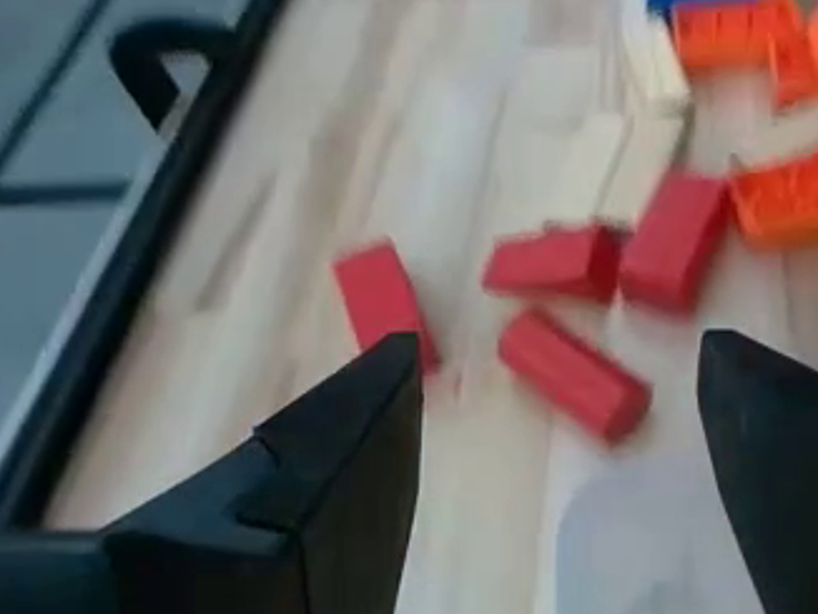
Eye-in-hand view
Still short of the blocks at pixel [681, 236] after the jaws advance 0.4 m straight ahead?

No

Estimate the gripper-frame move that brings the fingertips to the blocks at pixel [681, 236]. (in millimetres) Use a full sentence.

Using the gripper's own axes, the move from the fingertips to the blocks at pixel [681, 236] is 75 mm right, 68 mm down and 236 mm forward.

